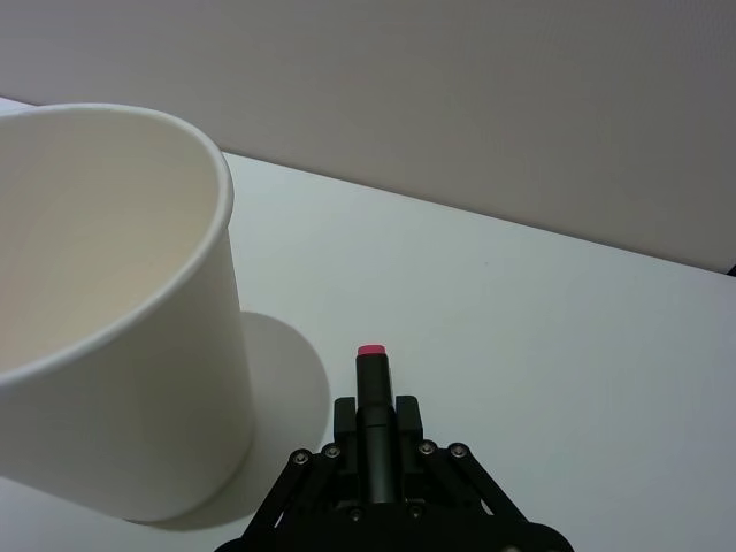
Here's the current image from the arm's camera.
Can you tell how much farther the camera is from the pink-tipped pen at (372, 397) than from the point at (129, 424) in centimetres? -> Around 5.4 centimeters, I think.
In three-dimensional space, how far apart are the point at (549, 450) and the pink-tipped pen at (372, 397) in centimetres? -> I'd say 9.2 centimeters.
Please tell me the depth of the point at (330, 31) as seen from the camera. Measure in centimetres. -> It's roughly 23.2 centimeters from the lens.
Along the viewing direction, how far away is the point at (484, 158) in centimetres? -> The camera is 25.2 centimeters from the point at (484, 158).
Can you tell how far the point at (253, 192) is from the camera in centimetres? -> Depth: 28.9 centimeters.
